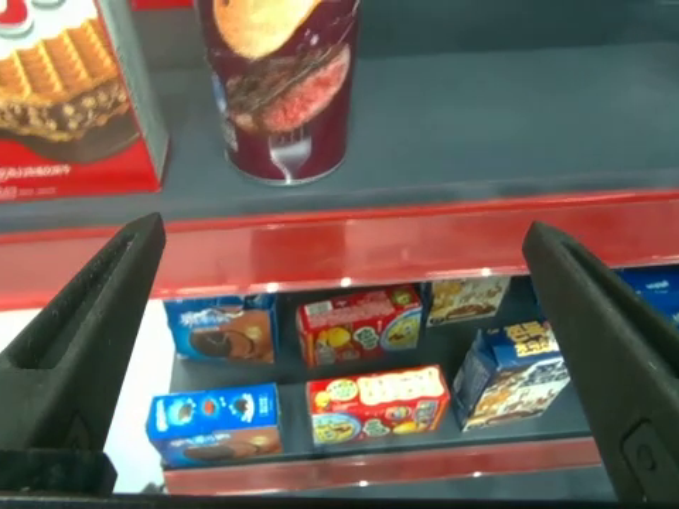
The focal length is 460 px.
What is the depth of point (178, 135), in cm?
25.2
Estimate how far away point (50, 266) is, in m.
0.22
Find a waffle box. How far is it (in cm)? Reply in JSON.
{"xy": [16, 86], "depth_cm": 17.9}
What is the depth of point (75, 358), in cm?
8.1
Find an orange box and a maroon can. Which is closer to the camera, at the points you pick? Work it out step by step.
Orange box: at (374, 405), depth ≈ 45.4 cm
Maroon can: at (280, 41), depth ≈ 17.6 cm
Depths: 17.6 < 45.4
Answer: maroon can
